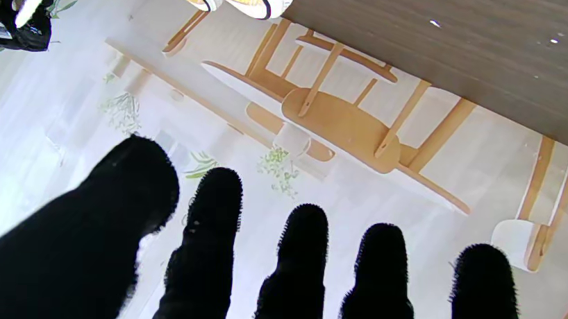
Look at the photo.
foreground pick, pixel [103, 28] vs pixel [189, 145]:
pixel [189, 145]
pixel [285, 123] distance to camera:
19 inches
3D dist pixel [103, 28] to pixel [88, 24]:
2 inches
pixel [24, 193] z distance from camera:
26 inches
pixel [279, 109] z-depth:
20 inches
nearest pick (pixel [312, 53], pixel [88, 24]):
pixel [312, 53]
